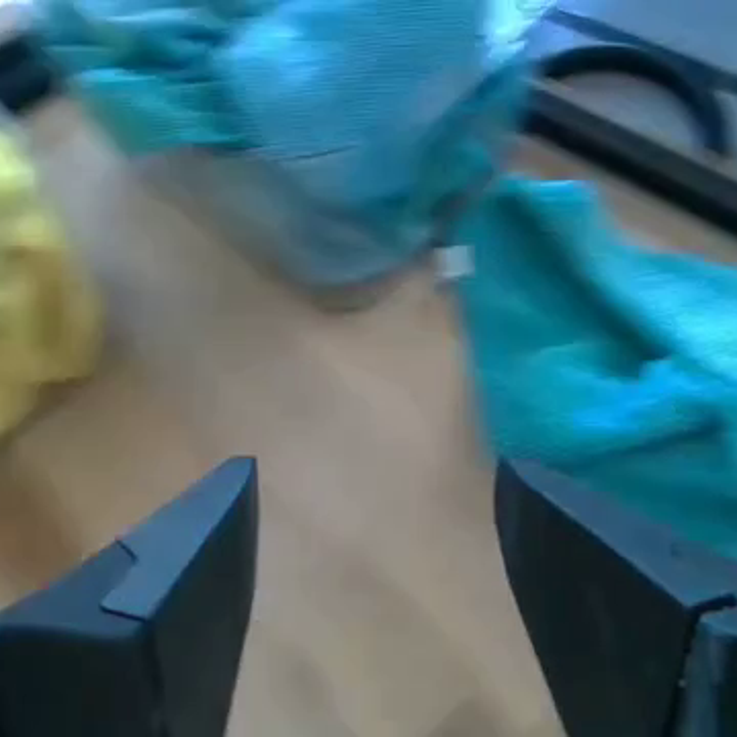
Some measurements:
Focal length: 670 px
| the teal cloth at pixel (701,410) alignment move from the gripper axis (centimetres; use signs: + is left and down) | -12.4, 4.1 |
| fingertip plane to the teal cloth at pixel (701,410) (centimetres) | 11.9 |
